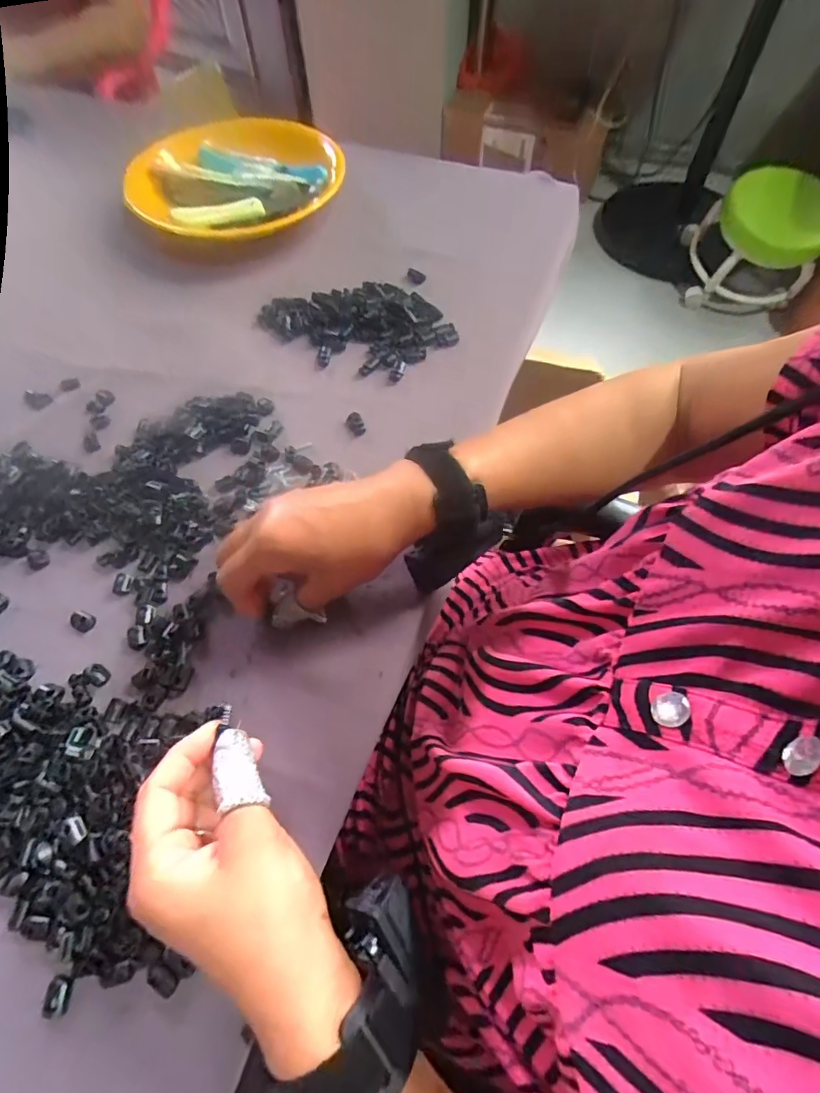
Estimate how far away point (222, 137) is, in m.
0.543
